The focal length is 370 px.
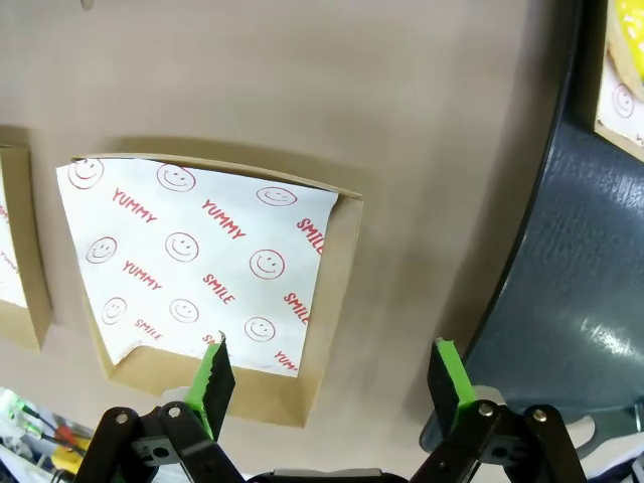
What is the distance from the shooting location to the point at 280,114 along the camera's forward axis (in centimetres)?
14.9

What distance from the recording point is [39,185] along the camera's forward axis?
0.539ft

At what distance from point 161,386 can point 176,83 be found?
0.173m

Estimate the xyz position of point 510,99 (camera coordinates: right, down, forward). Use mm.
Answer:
(83, -68, 140)

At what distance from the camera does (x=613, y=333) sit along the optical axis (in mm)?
196

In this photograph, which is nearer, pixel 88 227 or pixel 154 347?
pixel 88 227

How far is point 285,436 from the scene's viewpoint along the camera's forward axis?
245 millimetres

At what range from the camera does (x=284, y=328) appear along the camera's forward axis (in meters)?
0.199

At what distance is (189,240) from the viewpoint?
0.566 ft

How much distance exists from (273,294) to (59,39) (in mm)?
181

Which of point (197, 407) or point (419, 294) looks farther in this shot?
point (419, 294)

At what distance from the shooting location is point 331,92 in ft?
0.474

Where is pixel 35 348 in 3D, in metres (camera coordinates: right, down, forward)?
(-0.194, 0.066, 0.182)

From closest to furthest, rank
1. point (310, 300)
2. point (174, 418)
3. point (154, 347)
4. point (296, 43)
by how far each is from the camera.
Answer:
point (174, 418) → point (296, 43) → point (310, 300) → point (154, 347)

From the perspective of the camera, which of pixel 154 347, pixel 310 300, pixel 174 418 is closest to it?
pixel 174 418

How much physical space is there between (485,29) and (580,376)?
240 millimetres

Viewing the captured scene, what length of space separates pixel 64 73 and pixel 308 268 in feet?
0.541

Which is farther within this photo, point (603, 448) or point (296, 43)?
point (603, 448)

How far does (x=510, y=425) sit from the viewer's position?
8.8cm

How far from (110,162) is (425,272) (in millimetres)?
159

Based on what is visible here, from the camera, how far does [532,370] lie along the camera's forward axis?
208 millimetres

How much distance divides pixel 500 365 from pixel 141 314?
223mm

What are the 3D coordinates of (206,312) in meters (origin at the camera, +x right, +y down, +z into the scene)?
(-0.067, 0.035, 0.196)
